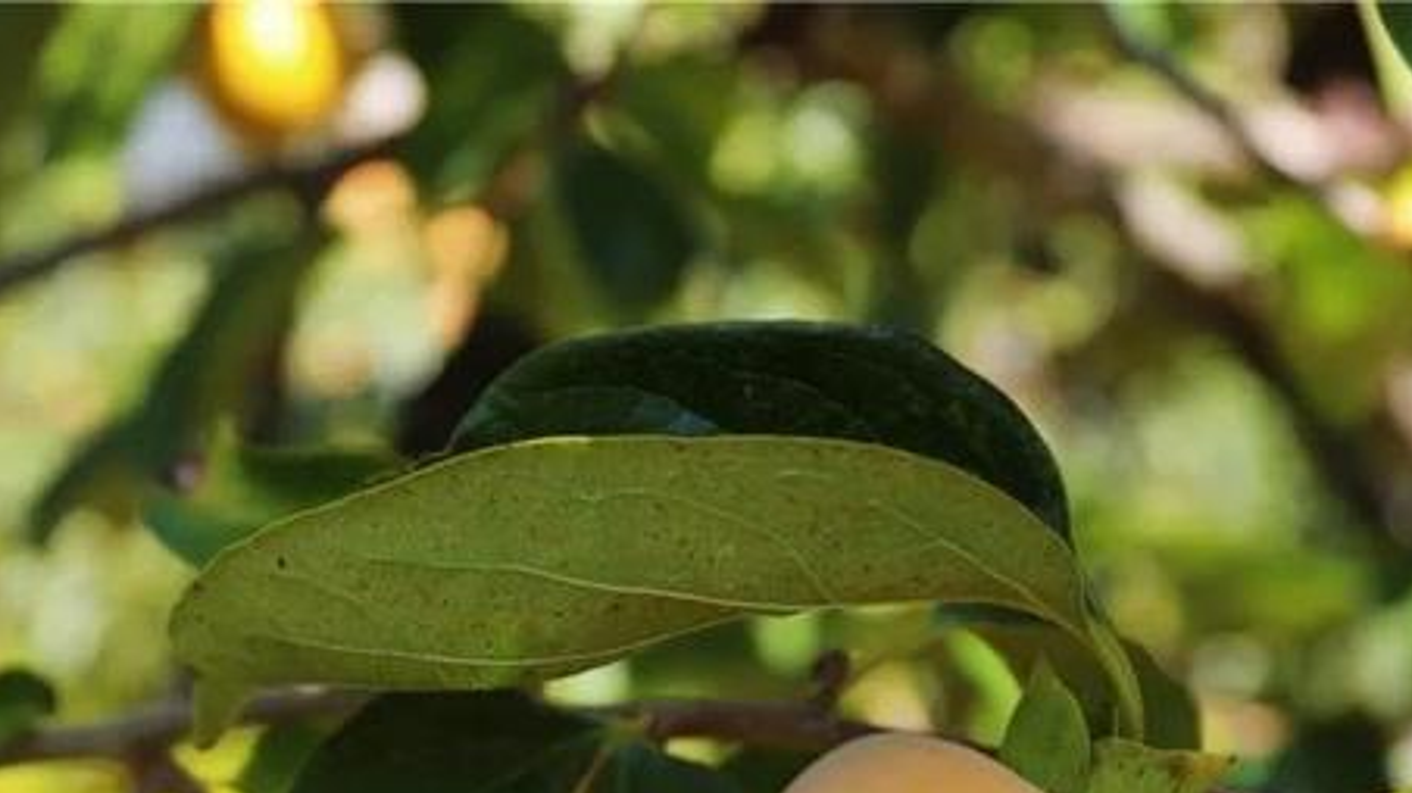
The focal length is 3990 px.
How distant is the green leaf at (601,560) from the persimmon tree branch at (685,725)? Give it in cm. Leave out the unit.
8.9
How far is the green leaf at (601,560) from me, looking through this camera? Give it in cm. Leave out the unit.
45.5
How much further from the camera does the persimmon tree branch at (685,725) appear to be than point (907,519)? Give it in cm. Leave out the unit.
9.1
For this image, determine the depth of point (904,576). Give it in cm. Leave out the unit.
46.2
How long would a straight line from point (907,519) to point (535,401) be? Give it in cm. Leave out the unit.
5.1
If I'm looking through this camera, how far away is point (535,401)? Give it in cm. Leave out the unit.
47.4
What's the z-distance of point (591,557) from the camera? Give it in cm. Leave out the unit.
45.4
